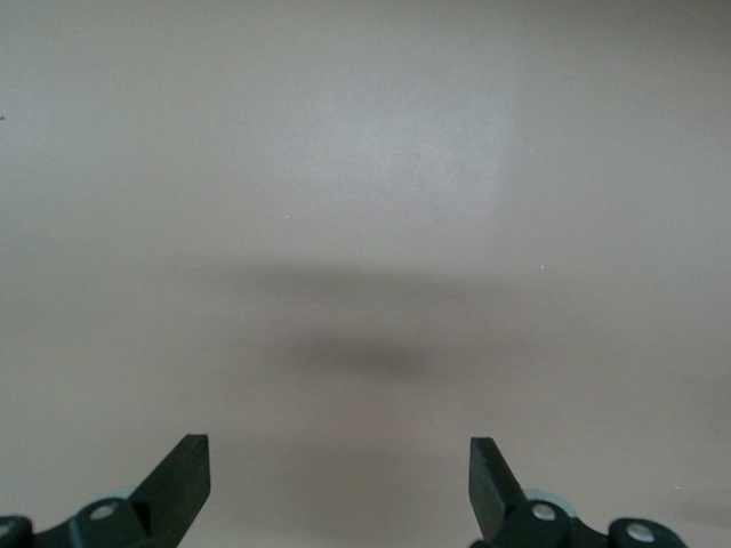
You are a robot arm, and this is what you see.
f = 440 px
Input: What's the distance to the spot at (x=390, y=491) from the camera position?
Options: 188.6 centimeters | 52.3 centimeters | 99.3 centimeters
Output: 52.3 centimeters
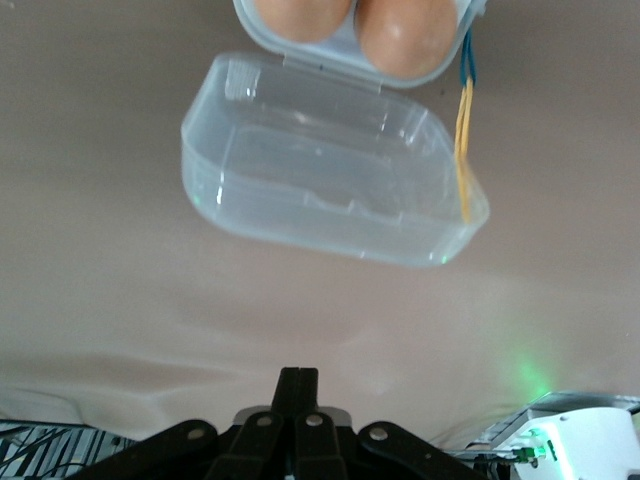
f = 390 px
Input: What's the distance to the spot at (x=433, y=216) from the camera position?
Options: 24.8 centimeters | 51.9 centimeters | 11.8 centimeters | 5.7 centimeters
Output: 24.8 centimeters
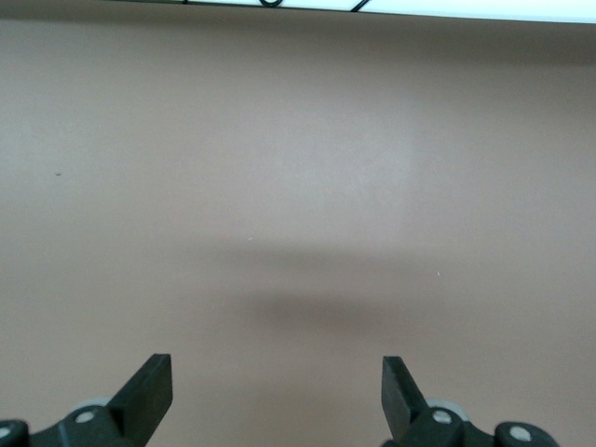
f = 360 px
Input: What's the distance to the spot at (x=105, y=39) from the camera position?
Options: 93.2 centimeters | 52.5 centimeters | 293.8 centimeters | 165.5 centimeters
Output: 52.5 centimeters
